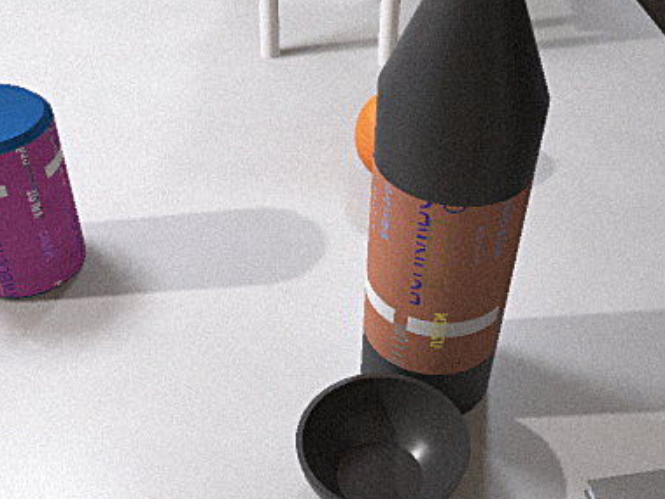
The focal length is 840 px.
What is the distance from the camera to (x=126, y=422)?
1.506 feet

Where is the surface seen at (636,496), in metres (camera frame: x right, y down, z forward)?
(0.155, 0.126, 0.413)

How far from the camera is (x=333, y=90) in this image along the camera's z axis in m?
0.734

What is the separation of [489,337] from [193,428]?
0.167 m

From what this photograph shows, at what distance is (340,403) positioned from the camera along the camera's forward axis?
0.439 meters

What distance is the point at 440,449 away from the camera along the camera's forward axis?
16.91 inches

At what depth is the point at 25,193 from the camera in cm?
48.5

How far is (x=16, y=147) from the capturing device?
18.42 inches

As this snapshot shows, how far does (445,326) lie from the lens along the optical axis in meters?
0.411

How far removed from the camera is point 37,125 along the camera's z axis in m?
0.479

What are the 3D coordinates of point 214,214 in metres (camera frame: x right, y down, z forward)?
(-0.082, -0.024, 0.599)

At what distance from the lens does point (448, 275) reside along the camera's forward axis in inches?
15.35

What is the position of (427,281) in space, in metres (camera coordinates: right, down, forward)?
(0.045, 0.015, 0.394)
